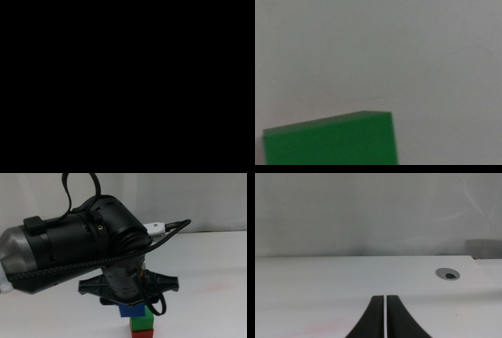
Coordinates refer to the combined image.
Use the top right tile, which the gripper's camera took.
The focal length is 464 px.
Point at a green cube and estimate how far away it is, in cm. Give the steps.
Position in the image: (330, 146)
Opposite edges: (263, 145), (395, 145)
Size in pixels = 395 - 263 = 132 px
Real size ~ 6.4 cm
Distance = focal length * real size / size in pixels = 464 * 6.4 / 132 = 22.5 cm
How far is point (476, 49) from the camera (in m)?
0.269
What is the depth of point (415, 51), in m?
0.266
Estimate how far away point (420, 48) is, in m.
0.266
